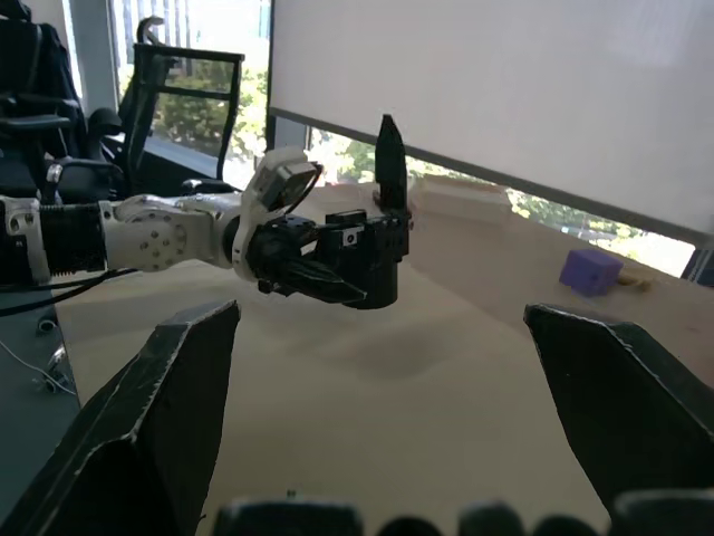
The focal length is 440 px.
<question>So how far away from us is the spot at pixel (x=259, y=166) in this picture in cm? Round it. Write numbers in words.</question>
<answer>Thirty-five centimetres</answer>
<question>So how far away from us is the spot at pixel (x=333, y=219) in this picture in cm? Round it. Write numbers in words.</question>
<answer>Thirty-eight centimetres</answer>
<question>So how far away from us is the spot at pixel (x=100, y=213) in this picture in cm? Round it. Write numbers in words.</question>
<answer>Thirty-five centimetres</answer>
